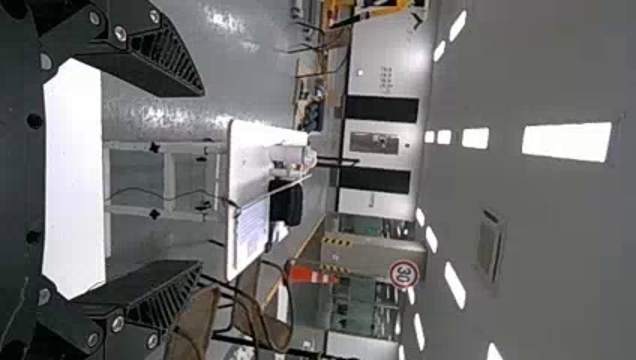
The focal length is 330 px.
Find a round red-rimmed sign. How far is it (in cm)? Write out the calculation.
Pixel: (405, 270)
Edges: (390, 274), (419, 274)
Size in pixels = 419 - 390 = 29 px
Real size: about 44.2 cm
Depth = focal length * real size / size in pixels = 330 * 44.2 / 29 = 503.0 cm
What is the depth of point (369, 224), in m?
9.654
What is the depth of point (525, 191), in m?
3.164
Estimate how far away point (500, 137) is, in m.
3.919
